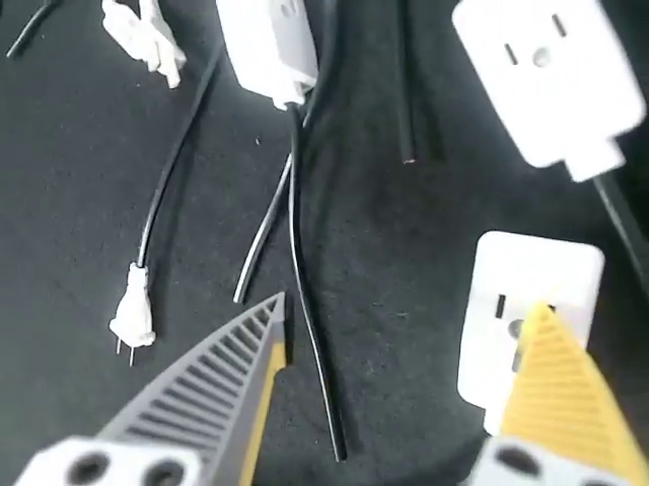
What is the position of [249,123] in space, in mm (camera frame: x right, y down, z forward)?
(-35, -58, 215)

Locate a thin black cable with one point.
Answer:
(161, 191)

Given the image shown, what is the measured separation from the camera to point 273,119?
207 millimetres

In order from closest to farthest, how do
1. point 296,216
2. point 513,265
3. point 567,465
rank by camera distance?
point 567,465 < point 513,265 < point 296,216

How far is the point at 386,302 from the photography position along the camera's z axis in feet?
0.604

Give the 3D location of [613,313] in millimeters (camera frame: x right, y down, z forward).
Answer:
(87, 20, 138)

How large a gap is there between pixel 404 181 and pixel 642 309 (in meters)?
0.086

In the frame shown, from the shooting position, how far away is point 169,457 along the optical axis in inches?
2.92

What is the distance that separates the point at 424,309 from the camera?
175 millimetres

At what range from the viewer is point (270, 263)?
216 millimetres

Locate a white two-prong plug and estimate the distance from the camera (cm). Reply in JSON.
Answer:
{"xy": [133, 319], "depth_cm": 26.6}

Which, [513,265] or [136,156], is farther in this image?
[136,156]

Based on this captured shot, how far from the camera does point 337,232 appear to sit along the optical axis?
0.639ft

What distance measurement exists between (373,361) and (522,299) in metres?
0.070

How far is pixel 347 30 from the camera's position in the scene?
18.4 centimetres

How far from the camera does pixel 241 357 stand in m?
0.106

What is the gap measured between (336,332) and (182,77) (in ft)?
0.505

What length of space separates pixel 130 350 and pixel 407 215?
0.206m

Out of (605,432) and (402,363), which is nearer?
(605,432)
